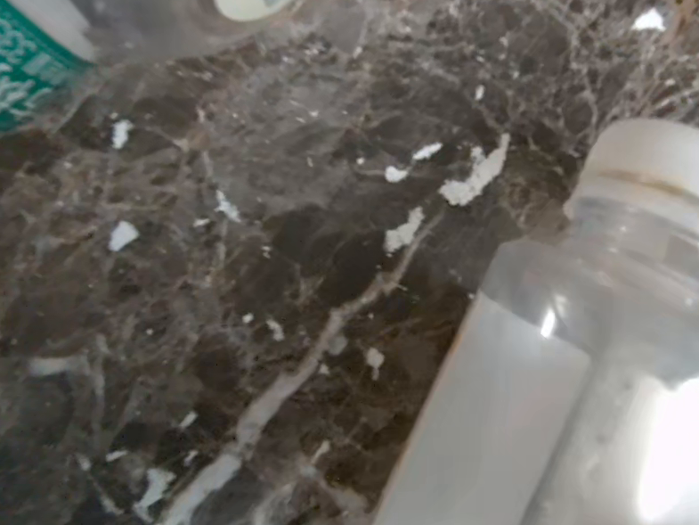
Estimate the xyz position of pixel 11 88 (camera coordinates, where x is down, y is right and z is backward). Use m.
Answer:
(-0.026, -0.053, -0.105)

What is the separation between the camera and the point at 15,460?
0.14 m

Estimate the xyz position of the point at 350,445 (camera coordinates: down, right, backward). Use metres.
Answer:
(0.039, 0.001, -0.140)

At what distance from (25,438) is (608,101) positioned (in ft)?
0.49

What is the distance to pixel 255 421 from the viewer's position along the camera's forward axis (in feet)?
0.45

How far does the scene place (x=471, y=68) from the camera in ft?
0.45

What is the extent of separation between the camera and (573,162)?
0.460 ft

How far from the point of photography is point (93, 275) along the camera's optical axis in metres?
0.14

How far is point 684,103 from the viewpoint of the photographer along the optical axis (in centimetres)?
14.1

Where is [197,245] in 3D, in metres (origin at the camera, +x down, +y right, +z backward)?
(-0.004, -0.032, -0.136)

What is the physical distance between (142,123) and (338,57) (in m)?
0.04

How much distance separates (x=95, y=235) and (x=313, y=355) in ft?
0.17

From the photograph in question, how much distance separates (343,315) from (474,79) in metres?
0.06

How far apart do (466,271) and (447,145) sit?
0.092 ft

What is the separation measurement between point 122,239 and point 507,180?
86 mm

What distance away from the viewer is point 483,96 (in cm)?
13.8

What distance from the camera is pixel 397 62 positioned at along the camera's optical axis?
137 mm

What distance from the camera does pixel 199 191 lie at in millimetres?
136
